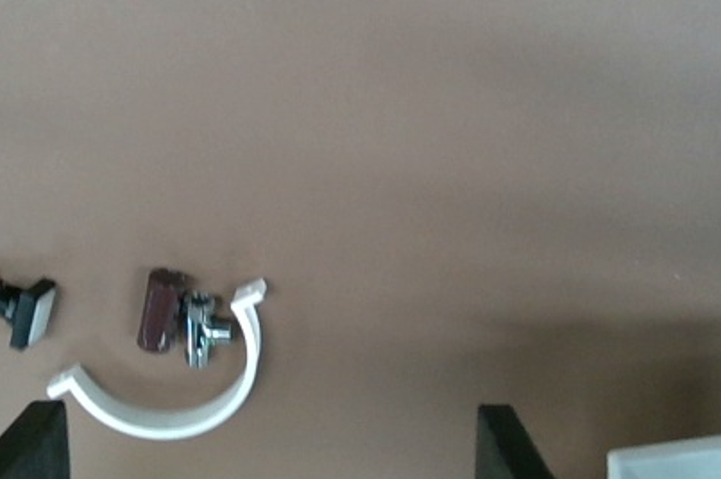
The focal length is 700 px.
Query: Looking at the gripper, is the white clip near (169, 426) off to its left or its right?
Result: Left
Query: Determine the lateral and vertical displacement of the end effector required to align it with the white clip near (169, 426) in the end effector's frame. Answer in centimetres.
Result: 11.1 cm to the left, 17.6 cm down
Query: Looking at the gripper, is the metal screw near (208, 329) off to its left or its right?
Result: Left
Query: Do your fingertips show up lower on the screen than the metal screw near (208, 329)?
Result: Yes
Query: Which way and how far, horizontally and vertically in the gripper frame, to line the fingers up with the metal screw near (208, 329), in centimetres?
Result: 7.3 cm to the left, 8.6 cm down
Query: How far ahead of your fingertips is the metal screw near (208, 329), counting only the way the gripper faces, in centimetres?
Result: 36.9 cm
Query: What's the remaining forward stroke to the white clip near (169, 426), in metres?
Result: 0.393 m
